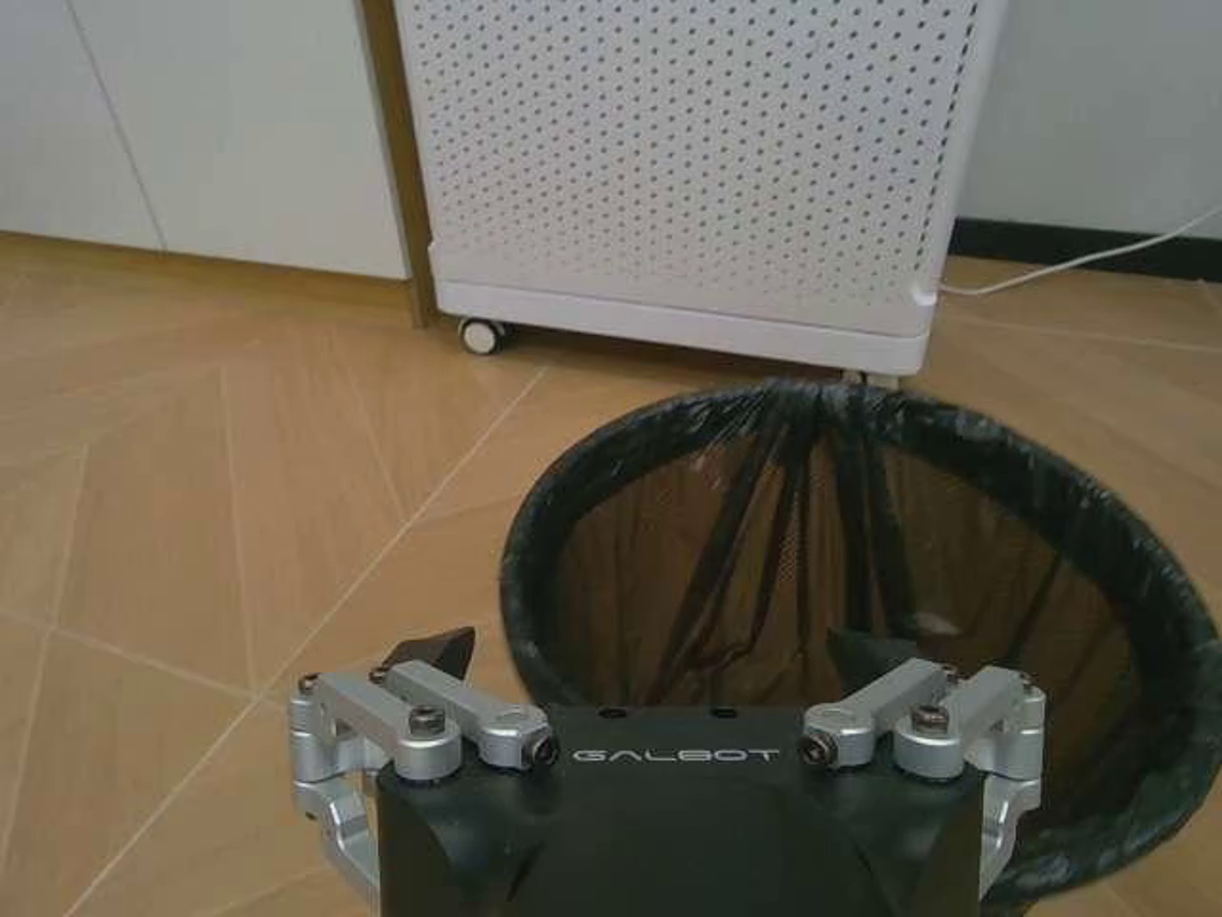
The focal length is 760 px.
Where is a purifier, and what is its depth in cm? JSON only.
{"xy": [686, 172], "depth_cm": 72.5}
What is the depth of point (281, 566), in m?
0.65
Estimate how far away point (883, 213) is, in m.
0.69
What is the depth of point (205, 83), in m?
0.88
